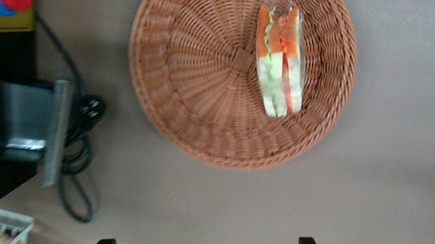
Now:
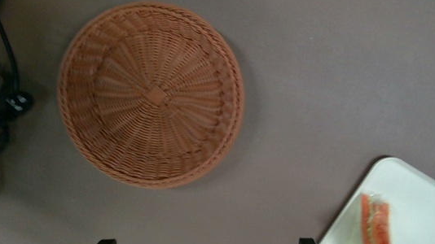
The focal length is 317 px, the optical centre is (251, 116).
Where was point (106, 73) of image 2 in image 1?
[178, 50]
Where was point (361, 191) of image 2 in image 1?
out of view
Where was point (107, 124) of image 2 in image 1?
[194, 107]
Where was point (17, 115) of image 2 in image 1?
[93, 123]
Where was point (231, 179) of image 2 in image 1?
[345, 136]
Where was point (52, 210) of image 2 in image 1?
[157, 213]
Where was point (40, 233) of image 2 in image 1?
[151, 238]
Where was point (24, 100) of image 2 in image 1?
[97, 104]
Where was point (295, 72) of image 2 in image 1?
out of view
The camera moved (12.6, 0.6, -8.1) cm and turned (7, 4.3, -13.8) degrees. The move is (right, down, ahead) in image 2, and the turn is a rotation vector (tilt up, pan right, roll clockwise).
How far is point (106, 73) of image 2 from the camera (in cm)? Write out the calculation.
Match in image 1: (178, 50)
Lens distortion: small
Corrected for the turn = (178, 50) rotated by (-7, -4.3, 13.8) degrees = (168, 70)
Parallax in x = 168 − 106 = 62 px
Pixels from centre = 168 − 251 = -83 px
Depth = (focal length × move right − pixels from centre × move ahead) / parallax = (317 × 12.6 − (-83) × (-8.1)) / 62 = (3994.2 − 672.3) / 62 = 3321.9 / 62 = 53.6 cm
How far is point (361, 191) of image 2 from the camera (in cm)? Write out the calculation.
Match in image 1: out of view, so can't triangulate
Estimated depth ≈ 56.5 cm
